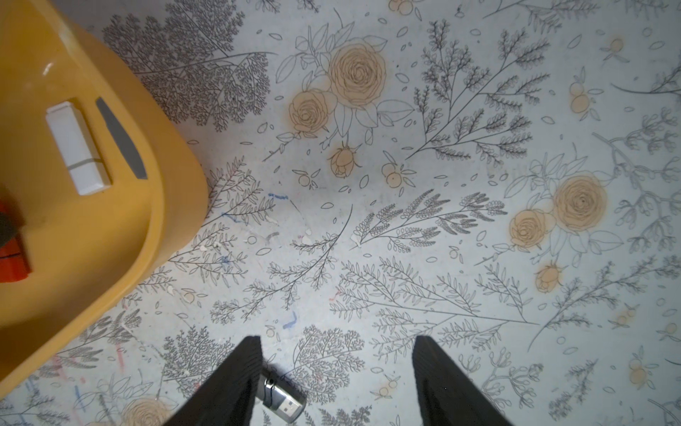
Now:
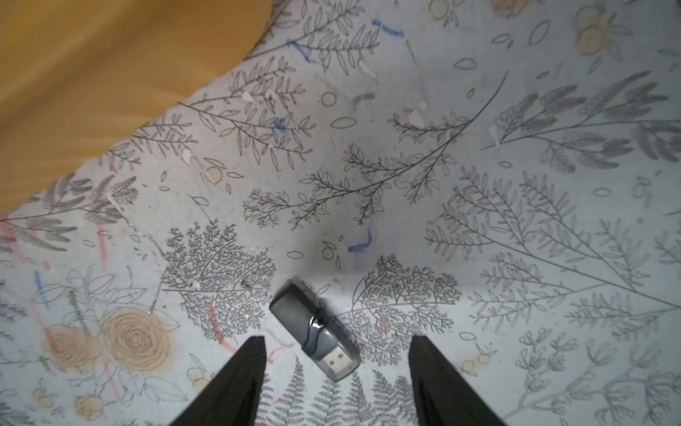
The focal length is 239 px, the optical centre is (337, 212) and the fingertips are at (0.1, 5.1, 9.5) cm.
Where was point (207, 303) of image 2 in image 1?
[195, 384]
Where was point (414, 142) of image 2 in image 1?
[308, 253]
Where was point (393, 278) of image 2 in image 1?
[316, 340]
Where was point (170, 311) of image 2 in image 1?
[171, 395]
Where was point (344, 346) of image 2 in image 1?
[292, 396]
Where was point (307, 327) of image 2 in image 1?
[263, 387]
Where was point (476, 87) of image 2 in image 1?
[337, 216]
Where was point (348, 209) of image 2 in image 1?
[277, 302]
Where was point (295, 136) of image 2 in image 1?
[236, 264]
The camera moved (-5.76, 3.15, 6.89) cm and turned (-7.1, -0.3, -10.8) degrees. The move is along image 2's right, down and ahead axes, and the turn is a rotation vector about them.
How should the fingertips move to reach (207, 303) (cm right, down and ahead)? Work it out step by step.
In image 1: (195, 384)
Lens distortion: small
With the camera's turn undone = (195, 384) rotated by (7.1, 0.3, 10.8) degrees = (181, 316)
Parallax in x = 181 - 207 = -26 px
Pixels from centre = 181 - 337 = -156 px
Depth = (focal length * move right - pixels from centre * move ahead) / parallax = (239 * (-5.76) - (-156) * 6.89) / (-26) = (-1376.64 - (-1074.84)) / (-26) = -301.8 / (-26) = 11.6 cm
Right of the camera: about -6.3 cm
Down from the camera: about 4.1 cm
Offset = (right, down, depth) - fingertips = (-6.3, 4.1, 11.6) - (0.1, 5.1, 9.5) = (-6.4, -1.0, 2.1) cm
Between the fingers? no
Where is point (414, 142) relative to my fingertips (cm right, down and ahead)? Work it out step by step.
In image 1: (308, 253)
Lens distortion: small
With the camera's turn undone = (308, 253) rotated by (7.1, 0.3, 10.8) degrees = (305, 217)
Parallax in x = 305 - 414 = -109 px
Pixels from centre = 305 - 337 = -32 px
Depth = (focal length * move right - pixels from centre * move ahead) / parallax = (239 * (-5.76) - (-32) * 6.89) / (-109) = (-1376.64 - (-220.48)) / (-109) = -1156.16 / (-109) = 10.6 cm
Right of the camera: about 3.4 cm
Down from the camera: about -2.9 cm
Offset = (right, down, depth) - fingertips = (3.4, -2.9, 10.6) - (0.1, 5.1, 9.5) = (3.3, -8.0, 1.1) cm
Between the fingers? no
